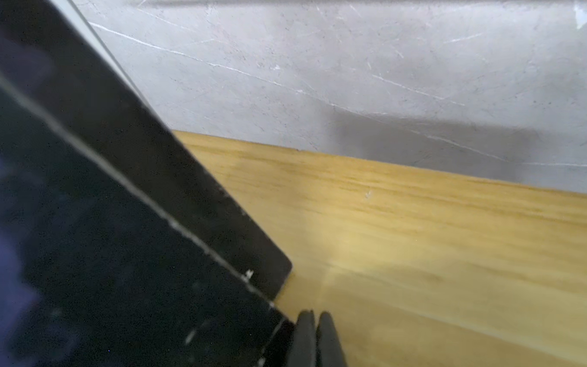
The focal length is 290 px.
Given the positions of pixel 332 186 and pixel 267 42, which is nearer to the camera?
pixel 332 186

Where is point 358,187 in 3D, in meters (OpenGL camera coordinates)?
(0.029, -0.002, -0.129)

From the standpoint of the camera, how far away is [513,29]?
0.189 metres

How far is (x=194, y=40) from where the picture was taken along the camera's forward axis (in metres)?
0.345

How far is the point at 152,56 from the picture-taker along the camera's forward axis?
0.410 meters

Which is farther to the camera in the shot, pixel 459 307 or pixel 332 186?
pixel 332 186

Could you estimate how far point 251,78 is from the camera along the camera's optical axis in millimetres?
352

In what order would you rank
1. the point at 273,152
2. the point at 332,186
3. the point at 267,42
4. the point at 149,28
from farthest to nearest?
the point at 149,28 > the point at 267,42 > the point at 273,152 > the point at 332,186

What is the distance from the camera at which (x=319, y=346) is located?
77 mm

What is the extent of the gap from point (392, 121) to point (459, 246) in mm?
222

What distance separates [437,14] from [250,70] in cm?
21.1

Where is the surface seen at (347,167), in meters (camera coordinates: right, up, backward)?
(0.026, 0.007, -0.136)

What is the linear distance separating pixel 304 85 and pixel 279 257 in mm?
253

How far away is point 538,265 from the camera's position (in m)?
0.095

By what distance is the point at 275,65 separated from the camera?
31.9cm

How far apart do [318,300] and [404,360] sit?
0.033m

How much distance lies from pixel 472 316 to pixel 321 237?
0.058 meters

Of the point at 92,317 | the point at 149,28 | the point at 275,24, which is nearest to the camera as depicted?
the point at 92,317

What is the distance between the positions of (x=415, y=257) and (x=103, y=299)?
0.095 meters

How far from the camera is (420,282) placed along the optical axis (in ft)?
0.336

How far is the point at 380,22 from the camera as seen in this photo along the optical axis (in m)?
0.228

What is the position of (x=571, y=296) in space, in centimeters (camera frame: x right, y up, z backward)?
(8.9, -3.4, -8.8)

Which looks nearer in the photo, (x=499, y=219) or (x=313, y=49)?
(x=499, y=219)
